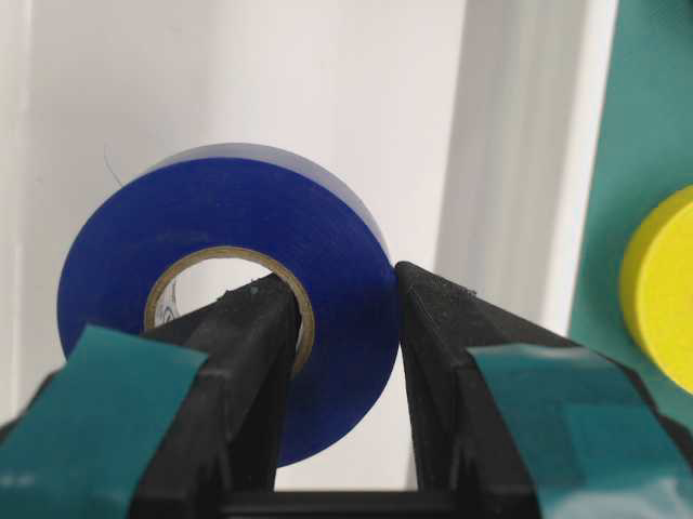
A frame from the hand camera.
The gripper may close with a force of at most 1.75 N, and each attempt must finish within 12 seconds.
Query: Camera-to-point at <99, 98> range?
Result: approx. 250mm
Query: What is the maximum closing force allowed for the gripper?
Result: 1.75 N
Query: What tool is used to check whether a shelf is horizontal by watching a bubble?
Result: A spirit level
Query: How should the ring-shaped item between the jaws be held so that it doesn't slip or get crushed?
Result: Grip its wall firmly but gently
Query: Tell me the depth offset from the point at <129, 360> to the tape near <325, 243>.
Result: approx. 58mm
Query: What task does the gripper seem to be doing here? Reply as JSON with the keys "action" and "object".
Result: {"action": "grasping or placing", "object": "roll of blue tape"}
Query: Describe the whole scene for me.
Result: A black gripper with teal pieces on its fingers is around one side of a roll of blue tape, with one finger in the hole and the other outside. The roll is over a white surface with a raised edge. To the right, part of a round yellow object is visible against a green background.
